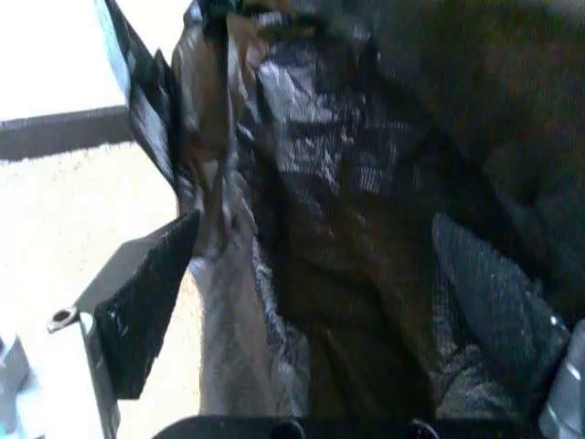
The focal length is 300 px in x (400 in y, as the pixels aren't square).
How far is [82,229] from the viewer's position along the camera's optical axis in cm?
38.2

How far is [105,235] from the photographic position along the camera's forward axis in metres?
0.39

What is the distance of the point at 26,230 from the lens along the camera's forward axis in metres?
0.37

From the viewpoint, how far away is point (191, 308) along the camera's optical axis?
1.226 feet

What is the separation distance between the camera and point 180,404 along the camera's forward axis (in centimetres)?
32.9

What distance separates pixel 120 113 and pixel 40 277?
0.606 ft

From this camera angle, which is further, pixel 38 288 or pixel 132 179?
pixel 132 179

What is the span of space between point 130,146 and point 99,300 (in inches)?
16.80

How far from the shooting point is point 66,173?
15.88 inches

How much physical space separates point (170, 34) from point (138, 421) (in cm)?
33.9

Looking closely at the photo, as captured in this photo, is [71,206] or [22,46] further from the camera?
[71,206]

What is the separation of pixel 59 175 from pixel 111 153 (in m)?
0.07

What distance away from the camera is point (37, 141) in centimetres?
38.9

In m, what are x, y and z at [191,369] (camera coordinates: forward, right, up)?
(0.347, -0.117, -0.129)

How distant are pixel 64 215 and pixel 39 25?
0.559 feet

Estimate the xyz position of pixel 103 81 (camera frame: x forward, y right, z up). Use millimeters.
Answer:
(373, -240, 136)

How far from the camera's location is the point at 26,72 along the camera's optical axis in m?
0.33

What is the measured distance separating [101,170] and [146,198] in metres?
0.07

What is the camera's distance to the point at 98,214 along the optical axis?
39.3 centimetres

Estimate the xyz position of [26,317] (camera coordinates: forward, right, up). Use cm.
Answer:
(33.3, -30.2, -8.1)
